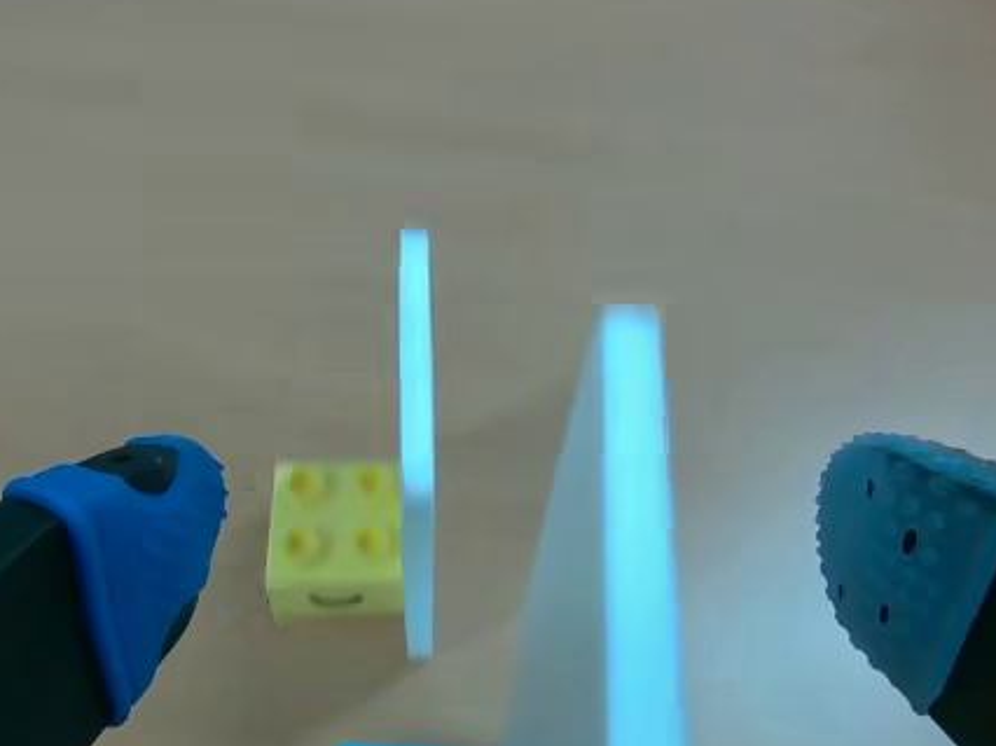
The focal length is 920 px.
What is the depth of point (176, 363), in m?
0.250
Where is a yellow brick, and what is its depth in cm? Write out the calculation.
Pixel: (335, 510)
Opposite edges: (335, 461), (335, 613)
Span in pixels = 613 - 461 = 152 px
Actual span ~ 3.3 cm
Depth = focal length * actual span / span in pixels = 920 * 3.3 / 152 = 20.0 cm
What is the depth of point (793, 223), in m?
0.294
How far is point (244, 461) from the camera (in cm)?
23.5
